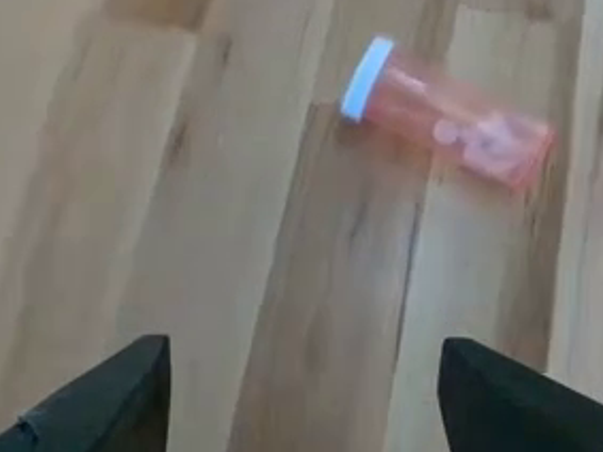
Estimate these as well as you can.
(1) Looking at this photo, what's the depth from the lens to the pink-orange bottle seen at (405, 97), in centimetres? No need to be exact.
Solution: 22 cm
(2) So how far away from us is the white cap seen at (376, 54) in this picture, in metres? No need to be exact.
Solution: 0.21 m
